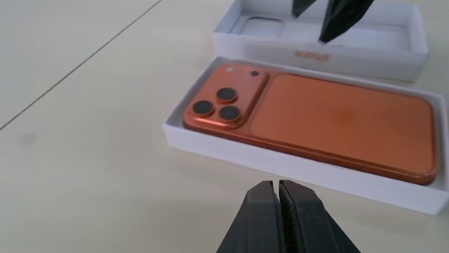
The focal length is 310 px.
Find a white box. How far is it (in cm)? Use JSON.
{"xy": [261, 25], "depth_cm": 31.4}
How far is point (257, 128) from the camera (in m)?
0.192
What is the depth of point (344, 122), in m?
0.192
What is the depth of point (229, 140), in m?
0.193
